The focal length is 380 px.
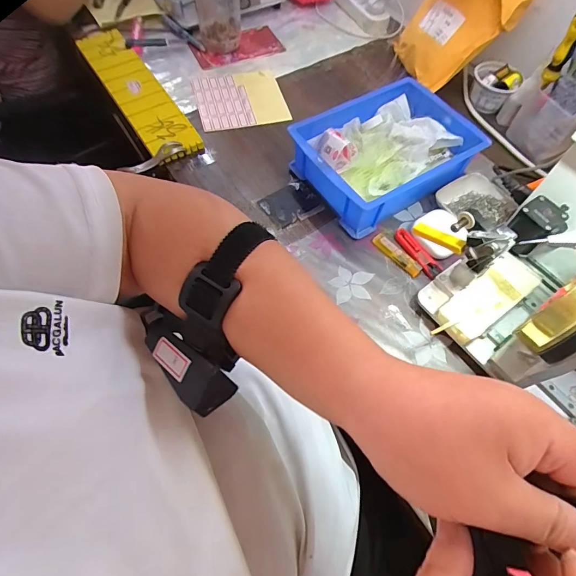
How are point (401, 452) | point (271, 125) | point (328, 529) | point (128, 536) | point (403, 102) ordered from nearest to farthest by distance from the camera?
point (401, 452), point (128, 536), point (328, 529), point (403, 102), point (271, 125)

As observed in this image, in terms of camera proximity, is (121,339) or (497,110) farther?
(497,110)

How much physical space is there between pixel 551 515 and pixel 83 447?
0.749ft

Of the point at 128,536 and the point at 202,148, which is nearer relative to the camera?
the point at 128,536

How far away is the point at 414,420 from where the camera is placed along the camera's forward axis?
16.9 cm

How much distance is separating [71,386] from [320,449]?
0.229 metres

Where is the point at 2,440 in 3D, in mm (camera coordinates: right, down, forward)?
(-133, 71, 179)

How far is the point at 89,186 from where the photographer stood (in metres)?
0.265

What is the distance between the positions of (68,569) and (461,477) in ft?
0.624

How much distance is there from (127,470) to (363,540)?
0.960 ft

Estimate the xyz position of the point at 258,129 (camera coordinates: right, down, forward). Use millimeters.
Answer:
(-53, -286, 696)

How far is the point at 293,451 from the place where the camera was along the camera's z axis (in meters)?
0.313

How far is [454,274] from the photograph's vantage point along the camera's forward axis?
0.472m

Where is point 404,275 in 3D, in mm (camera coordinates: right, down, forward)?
(159, -17, 518)

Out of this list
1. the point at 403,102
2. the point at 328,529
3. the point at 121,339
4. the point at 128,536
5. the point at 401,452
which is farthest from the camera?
the point at 403,102

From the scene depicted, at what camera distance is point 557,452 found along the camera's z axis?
6.38 inches

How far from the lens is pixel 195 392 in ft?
0.768

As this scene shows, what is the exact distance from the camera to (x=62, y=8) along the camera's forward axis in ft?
2.865

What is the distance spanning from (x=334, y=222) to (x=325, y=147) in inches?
4.43

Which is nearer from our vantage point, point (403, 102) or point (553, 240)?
point (553, 240)

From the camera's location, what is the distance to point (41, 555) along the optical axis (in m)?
0.180

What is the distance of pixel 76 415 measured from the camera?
0.692 ft

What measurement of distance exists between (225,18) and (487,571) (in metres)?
1.029
